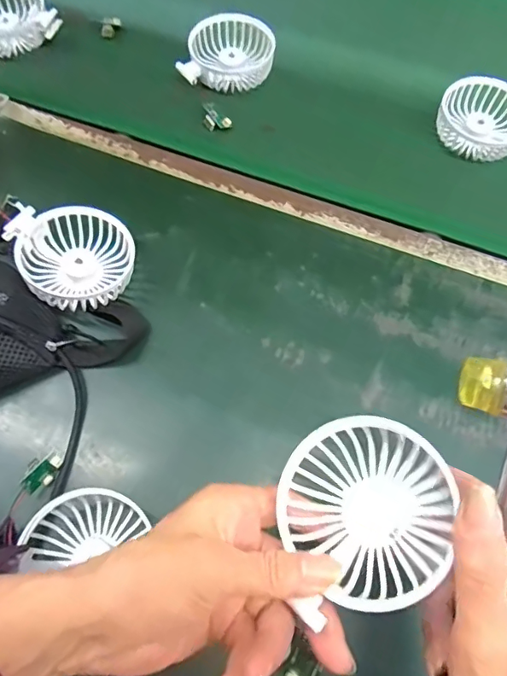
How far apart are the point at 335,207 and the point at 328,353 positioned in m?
0.148

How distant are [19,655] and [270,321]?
0.903 ft

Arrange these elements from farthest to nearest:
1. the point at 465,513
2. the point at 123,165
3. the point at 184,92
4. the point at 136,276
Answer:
1. the point at 184,92
2. the point at 123,165
3. the point at 136,276
4. the point at 465,513

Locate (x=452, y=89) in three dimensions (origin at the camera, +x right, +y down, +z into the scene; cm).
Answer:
(20.1, -25.1, 50.2)

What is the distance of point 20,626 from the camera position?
0.738 feet

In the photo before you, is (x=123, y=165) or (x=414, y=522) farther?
(x=123, y=165)

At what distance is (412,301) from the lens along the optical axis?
424 millimetres

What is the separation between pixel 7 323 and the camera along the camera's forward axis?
0.366 m

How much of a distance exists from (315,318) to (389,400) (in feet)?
0.294

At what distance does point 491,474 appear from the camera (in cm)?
36.7

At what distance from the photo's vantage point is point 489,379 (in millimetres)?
208

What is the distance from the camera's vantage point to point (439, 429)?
1.249 feet

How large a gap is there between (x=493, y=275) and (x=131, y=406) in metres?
0.330

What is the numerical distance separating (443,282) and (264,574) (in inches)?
11.93

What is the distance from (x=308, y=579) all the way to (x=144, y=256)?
29.8 cm

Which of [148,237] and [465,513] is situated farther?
[148,237]

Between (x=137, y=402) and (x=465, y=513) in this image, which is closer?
(x=465, y=513)

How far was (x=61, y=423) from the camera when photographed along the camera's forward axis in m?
0.380

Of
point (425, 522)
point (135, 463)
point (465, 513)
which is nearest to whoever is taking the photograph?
point (465, 513)

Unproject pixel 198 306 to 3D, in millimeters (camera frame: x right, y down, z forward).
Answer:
(-47, -26, 422)

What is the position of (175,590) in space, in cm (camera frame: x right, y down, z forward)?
(-3.4, 10.9, 21.4)

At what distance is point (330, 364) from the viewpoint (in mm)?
401

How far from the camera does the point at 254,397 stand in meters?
0.393
